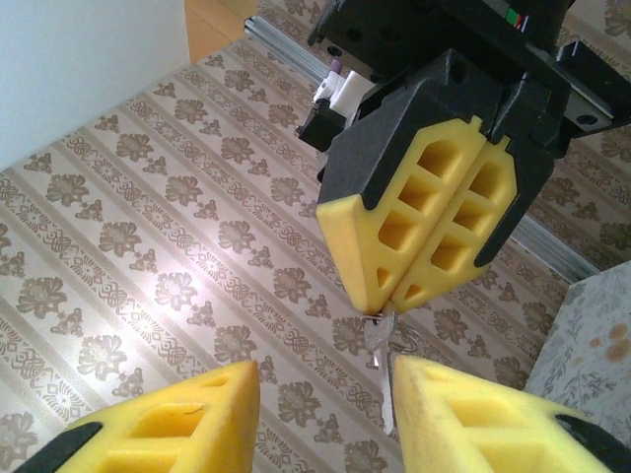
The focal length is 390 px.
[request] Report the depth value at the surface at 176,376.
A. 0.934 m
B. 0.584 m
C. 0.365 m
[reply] B
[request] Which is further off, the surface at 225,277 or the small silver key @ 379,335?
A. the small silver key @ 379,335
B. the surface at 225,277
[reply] B
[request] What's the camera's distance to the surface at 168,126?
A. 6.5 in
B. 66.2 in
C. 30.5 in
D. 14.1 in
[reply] C
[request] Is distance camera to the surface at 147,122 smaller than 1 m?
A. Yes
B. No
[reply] A
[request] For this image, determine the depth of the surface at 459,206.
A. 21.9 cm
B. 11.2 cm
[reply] B
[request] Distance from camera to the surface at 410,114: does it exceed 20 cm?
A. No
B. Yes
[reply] A
